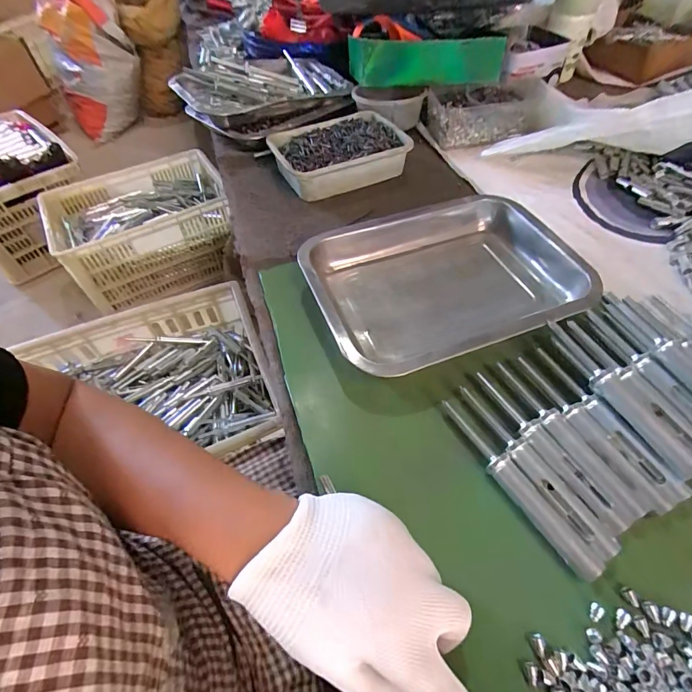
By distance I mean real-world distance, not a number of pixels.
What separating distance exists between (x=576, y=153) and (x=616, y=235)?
6.99 inches

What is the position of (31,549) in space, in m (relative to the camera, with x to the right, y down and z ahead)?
(-0.130, 0.085, 0.168)

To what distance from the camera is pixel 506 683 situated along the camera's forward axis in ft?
0.769

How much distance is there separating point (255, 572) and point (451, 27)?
84.1 cm

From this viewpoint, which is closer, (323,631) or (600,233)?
(323,631)

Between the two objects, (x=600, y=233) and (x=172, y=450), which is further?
(x=600, y=233)

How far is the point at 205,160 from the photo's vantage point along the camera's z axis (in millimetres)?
1208

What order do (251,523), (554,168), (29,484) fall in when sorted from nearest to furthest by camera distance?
1. (29,484)
2. (251,523)
3. (554,168)

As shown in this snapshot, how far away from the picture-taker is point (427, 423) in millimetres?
334

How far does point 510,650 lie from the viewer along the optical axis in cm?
24.5

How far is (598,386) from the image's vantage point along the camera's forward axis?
32.0 centimetres

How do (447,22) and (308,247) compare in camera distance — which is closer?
(308,247)

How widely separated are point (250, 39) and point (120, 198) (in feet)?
2.060

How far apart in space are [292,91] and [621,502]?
731mm

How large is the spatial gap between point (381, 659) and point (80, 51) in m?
1.923

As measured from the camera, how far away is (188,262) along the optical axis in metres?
1.169

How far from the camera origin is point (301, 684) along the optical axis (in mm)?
376

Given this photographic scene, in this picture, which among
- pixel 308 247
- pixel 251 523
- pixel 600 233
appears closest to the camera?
pixel 251 523

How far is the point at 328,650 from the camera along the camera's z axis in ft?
0.666

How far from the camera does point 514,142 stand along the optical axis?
543mm

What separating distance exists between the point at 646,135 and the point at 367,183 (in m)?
0.333

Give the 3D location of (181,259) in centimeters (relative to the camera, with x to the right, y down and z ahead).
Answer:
(-46.7, -24.6, 115.0)

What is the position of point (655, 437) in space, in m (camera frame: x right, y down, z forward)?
(0.228, 0.067, 0.299)
